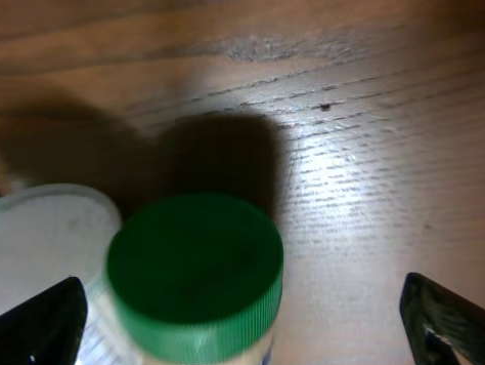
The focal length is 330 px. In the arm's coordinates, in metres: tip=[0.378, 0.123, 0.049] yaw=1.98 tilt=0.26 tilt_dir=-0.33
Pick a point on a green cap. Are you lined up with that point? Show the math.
Green cap: pixel (195, 256)
Going straight down, the gripper lands at: (262, 183)
Offset right in the picture ≈ -0.019 m
Offset up in the picture ≈ -0.007 m
Picture right, in the arm's axes = (cos(yaw), sin(yaw)) = (cos(1.98), sin(1.98)) = (-0.398, 0.917)
Picture up, in the arm's axes = (-sin(yaw), cos(yaw)) = (-0.917, -0.398)
Move = offset right × picture right + offset up × picture up = -0.019 × (-0.398, 0.917) + (-0.007) × (-0.917, -0.398) = (0.014, -0.015) m
Target = tip + move = (0.378, 0.123) + (0.014, -0.015) = (0.392, 0.108) m
Length of the move = √(0.014² + (-0.015)²) = 0.021 m
Lined up (within 0.02 m)? 0.021 ≥ 0.02, so no
